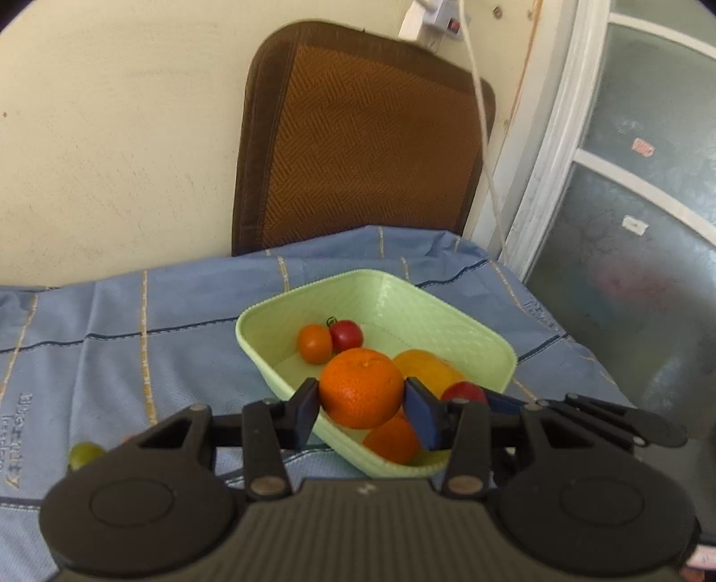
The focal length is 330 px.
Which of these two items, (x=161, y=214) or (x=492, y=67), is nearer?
(x=161, y=214)

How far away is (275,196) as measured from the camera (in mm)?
347

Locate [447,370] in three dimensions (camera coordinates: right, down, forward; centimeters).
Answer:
(5.1, 4.0, 20.4)

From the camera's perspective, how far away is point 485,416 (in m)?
0.092

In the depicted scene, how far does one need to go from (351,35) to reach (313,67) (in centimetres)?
6.0

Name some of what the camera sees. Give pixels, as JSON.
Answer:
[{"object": "tablecloth", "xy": [20, 430]}]

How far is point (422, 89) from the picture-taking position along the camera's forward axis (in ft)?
1.131

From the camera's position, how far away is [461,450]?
0.073 m

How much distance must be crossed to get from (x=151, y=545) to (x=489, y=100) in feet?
1.847

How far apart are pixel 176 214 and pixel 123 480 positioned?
13.38 inches

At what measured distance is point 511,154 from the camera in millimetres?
494

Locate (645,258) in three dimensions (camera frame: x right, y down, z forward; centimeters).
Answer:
(40.3, -7.1, 35.3)

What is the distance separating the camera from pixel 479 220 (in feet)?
1.876

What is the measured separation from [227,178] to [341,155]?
134 millimetres

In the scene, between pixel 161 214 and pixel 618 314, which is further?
pixel 618 314

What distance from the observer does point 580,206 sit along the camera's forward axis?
0.430 metres

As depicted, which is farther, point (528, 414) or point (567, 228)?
point (567, 228)

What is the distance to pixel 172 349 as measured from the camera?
0.817ft
